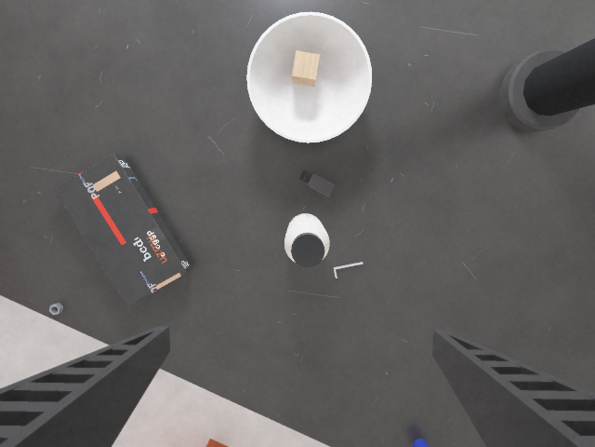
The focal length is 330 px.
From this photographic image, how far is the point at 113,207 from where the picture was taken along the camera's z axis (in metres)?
0.394

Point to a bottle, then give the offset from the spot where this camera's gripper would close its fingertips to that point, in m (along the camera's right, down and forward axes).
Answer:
[306,243], offset (0.007, -0.021, 0.184)

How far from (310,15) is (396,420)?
1.672 feet

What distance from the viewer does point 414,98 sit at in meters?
0.400

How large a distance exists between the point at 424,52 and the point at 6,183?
1.772 ft

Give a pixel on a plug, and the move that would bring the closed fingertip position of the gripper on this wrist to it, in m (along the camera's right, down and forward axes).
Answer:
[318, 182], offset (0.025, -0.088, 0.295)

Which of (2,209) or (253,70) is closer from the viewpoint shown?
(253,70)

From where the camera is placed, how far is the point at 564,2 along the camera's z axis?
1.267 ft

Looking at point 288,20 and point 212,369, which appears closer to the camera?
point 288,20

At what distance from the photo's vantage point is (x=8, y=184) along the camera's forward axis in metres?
0.415

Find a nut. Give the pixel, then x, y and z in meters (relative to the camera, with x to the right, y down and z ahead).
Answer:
[54,310], at (-0.317, 0.113, 0.430)

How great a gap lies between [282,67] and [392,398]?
44.6cm

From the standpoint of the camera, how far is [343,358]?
43.8 cm

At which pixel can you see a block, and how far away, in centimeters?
[305,68], 36.5 centimeters

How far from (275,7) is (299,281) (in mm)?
332

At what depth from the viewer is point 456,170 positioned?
409 mm

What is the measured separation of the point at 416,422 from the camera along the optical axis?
1.469ft

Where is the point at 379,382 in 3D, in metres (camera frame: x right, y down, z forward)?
(0.110, 0.212, 0.442)

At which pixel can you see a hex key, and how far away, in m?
(344, 266), 0.421 m

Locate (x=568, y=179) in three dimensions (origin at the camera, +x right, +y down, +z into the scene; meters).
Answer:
(0.336, -0.055, 0.409)

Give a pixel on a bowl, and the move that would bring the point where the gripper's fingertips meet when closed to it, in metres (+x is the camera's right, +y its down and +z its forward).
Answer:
(332,85), offset (0.041, -0.203, 0.286)

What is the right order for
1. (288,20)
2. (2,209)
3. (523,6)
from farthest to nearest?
1. (2,209)
2. (523,6)
3. (288,20)

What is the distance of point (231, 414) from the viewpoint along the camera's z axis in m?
1.378
